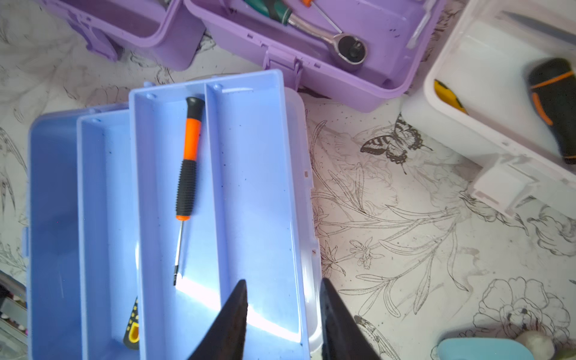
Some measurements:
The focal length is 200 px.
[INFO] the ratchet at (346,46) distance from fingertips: 0.280 m
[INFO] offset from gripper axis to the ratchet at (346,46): right 0.079 m, then up 0.111 m
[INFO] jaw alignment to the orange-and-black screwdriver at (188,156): left 0.080 m, then up 0.027 m
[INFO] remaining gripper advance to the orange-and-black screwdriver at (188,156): 0.093 m
